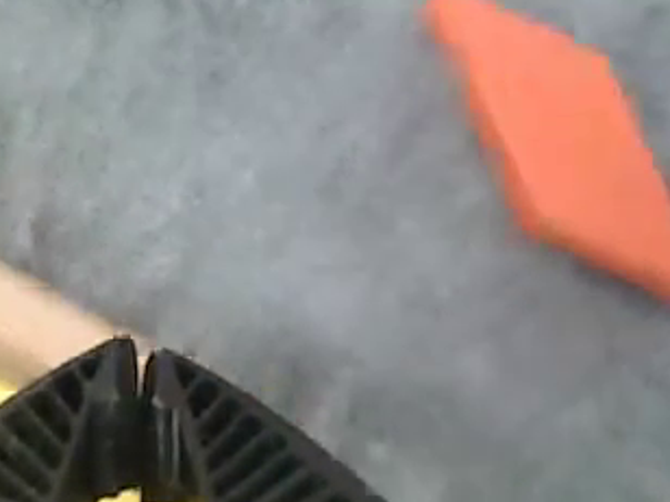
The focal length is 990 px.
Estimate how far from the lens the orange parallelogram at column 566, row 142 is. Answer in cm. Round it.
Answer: 19cm
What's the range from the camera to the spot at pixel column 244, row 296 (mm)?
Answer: 176mm
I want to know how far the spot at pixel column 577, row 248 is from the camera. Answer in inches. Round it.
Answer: 7in
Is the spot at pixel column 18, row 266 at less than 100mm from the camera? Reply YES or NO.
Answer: NO
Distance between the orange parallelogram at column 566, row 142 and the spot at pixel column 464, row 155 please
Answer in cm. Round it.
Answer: 2cm
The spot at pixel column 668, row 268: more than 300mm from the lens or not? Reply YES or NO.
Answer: NO
